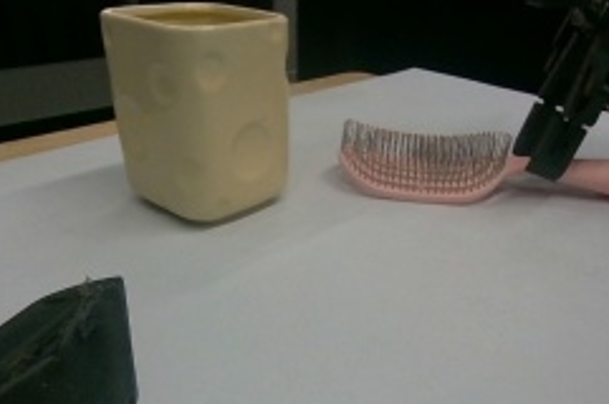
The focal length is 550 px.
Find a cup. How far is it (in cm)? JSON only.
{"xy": [195, 54], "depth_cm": 26.8}
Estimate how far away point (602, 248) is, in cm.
33.2
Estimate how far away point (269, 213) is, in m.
0.347
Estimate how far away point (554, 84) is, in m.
0.376
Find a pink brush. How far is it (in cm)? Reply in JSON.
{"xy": [451, 170], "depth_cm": 37.4}
